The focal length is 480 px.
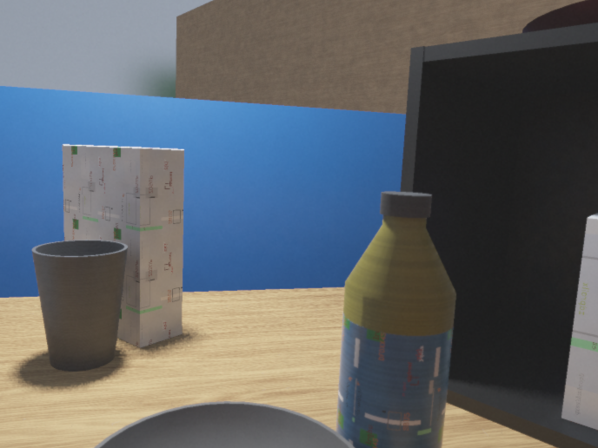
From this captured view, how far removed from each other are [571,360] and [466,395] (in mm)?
89

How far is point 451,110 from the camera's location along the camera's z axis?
1.562 feet

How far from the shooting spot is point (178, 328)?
554mm

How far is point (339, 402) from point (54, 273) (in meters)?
0.283

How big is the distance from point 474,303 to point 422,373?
1.092ft

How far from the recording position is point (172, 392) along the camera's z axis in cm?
42.5

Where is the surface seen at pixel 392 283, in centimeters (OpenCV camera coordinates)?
(5.3, 3.4, 27.5)

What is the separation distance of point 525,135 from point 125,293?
20.36 inches

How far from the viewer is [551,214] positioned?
598 millimetres

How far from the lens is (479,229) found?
56.3cm

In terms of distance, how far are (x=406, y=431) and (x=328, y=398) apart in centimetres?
15.7

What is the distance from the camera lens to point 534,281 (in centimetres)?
61.6

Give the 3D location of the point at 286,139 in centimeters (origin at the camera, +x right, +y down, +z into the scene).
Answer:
(-2.6, -16.9, 95.9)

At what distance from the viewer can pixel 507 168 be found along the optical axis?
602mm

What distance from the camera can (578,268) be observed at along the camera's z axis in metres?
0.582

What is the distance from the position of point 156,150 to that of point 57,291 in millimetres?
169

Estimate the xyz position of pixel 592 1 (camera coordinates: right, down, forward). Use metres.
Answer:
(0.214, -0.163, 0.358)

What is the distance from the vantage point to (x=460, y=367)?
1.574ft
